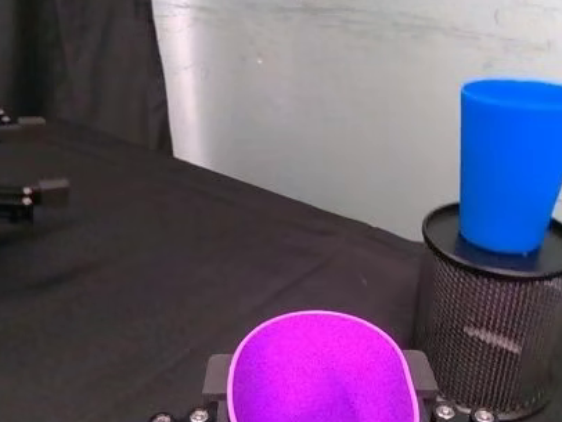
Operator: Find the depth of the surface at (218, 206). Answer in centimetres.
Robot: 56.2 cm
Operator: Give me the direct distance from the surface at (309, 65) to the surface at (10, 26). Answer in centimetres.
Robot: 44.9 cm
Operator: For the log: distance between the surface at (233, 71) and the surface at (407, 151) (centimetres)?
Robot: 36.0 cm
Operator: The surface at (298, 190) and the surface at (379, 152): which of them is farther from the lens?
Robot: the surface at (298, 190)
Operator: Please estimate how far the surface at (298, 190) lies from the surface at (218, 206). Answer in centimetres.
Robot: 42.7 cm
